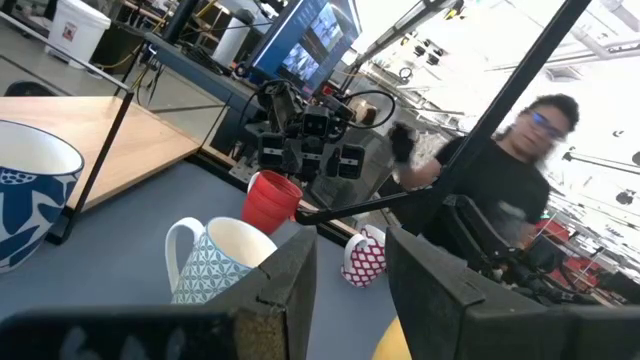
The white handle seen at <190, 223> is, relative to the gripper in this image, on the left.
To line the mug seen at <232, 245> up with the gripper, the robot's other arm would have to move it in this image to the right.
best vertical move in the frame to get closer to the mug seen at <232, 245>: down
